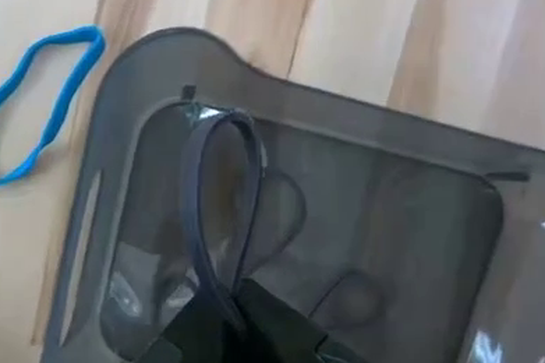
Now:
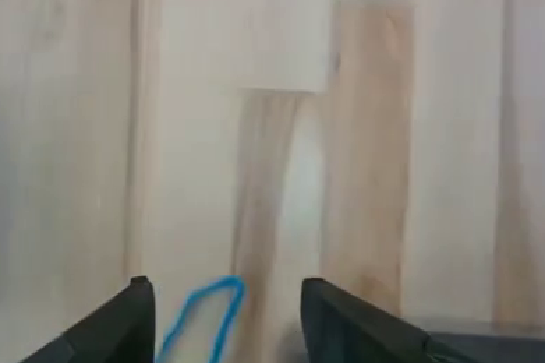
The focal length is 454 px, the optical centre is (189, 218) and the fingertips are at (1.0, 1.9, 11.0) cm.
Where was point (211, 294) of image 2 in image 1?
[64, 49]
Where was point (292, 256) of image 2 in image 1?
[172, 13]
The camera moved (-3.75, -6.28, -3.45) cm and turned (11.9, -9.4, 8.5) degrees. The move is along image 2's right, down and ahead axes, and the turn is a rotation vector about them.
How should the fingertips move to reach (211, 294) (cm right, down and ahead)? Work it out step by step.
Same point in image 1: (64, 49)
Lens distortion: small
Corrected for the turn = (64, 49) rotated by (-11.9, 9.4, -8.5) degrees = (131, 167)
Disparity in y = 167 - 294 = -127 px
Pixels from centre = 167 - 218 = -51 px
Depth = (focal length * move down - pixels from centre * move ahead) / disparity = (454 * (-6.28) - (-51) * (-3.45)) / (-127) = (-2851.12 - 175.95) / (-127) = -3027.07 / (-127) = 23.8 cm
Right of the camera = (x - centre x) * depth / focal length = (211 - 189) * 23.8 / 454 = 1.2 cm
Down from the camera = (y - centre y) * depth / focal length = (294 - 218) * 23.8 / 454 = 4.0 cm
Offset = (right, down, depth) - fingertips = (1.2, 4.0, 23.8) - (1.0, 1.9, 11.0) = (0.2, 2.1, 12.8) cm
Would closing now pinch that exact spot? no
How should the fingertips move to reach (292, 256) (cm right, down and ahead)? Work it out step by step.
Same point in image 1: (172, 13)
Lens distortion: small
Corrected for the turn = (172, 13) rotated by (-11.9, 9.4, -8.5) degrees = (224, 117)
Disparity in y = 117 - 256 = -139 px
Pixels from centre = 117 - 218 = -101 px
Depth = (focal length * move down - pixels from centre * move ahead) / disparity = (454 * (-6.28) - (-101) * (-3.45)) / (-139) = (-2851.12 - 348.45) / (-139) = -3199.57 / (-139) = 23.0 cm
Right of the camera = (x - centre x) * depth / focal length = (292 - 189) * 23.0 / 454 = 5.2 cm
Down from the camera = (y - centre y) * depth / focal length = (256 - 218) * 23.0 / 454 = 1.9 cm
Offset = (right, down, depth) - fingertips = (5.2, 1.9, 23.0) - (1.0, 1.9, 11.0) = (4.2, 0.0, 12.0) cm
Would closing now pinch that exact spot? no
